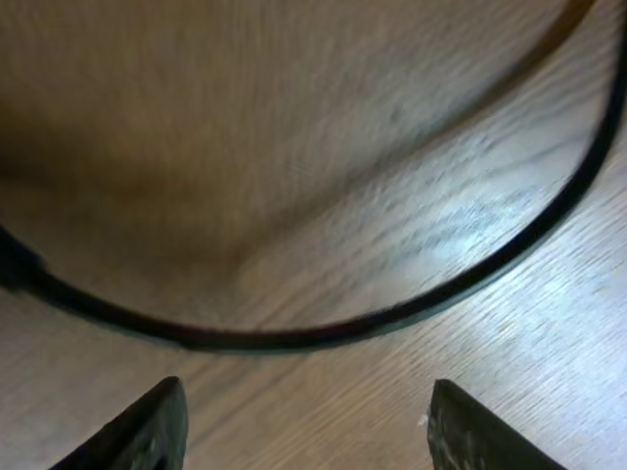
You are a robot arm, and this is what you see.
1. how far between the spot at (452,417) and the spot at (4,178)
Report lengths in centimetres. Reply in plain English.
I'd say 11.0 cm.
2. Give me the range from the camera to the spot at (20,183). Report lengths in centimetres. Reply in plain English.
10.6 cm.
3. Give me the range from the camera to the spot at (543,259). Report lengths in centimetres. Reply in plain English.
15.5 cm, roughly.
4. From the camera's point of view, which is nearer: the spot at (4,178) or the spot at (189,349)? Reply in plain English.
The spot at (4,178) is in front.
